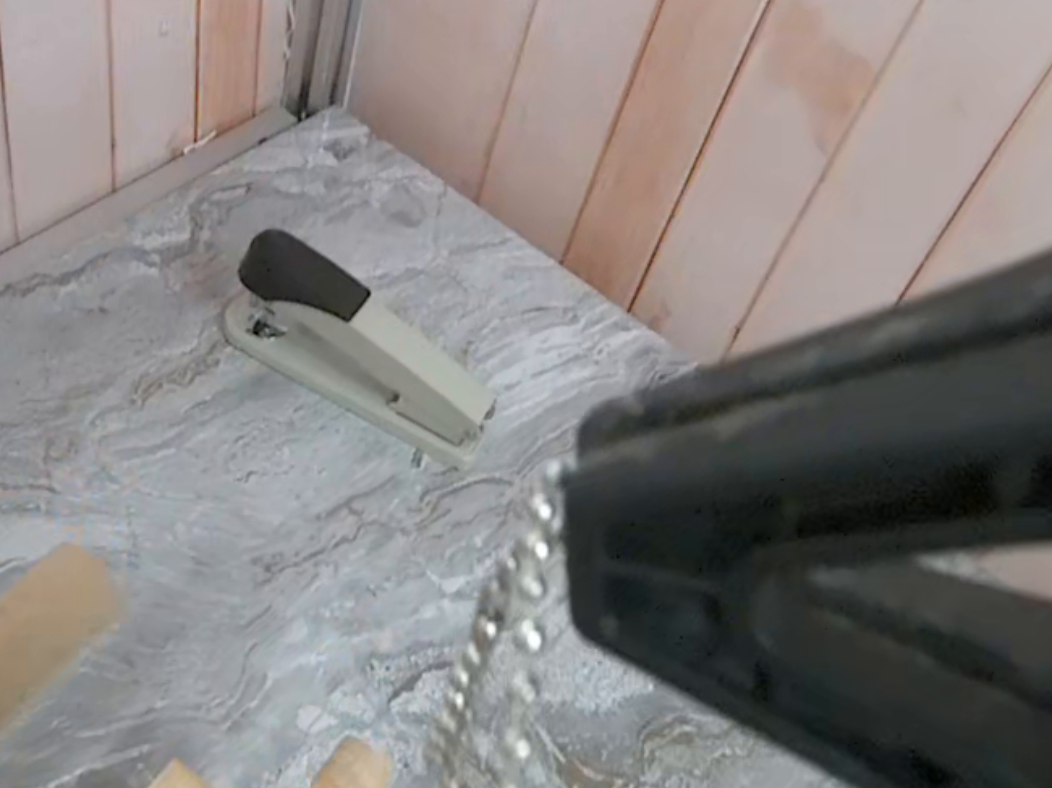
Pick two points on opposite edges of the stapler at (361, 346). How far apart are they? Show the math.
Real size ≈ 14.0 cm
Opposite edges: (239, 278), (486, 416)
Size in pixels = √((486 - 239)² + (416 - 278)²) = 283 px
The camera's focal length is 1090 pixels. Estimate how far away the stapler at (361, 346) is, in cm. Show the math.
Depth = focal length · real size / size in pixels = 1090 · 14.0 / 283 = 53.9 cm
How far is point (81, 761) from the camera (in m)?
0.42
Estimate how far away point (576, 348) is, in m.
0.63
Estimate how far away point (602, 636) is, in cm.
8.7
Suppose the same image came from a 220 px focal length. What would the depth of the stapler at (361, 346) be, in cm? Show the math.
Depth = focal length · real size / size in pixels = 220 · 14.0 / 283 = 10.9 cm
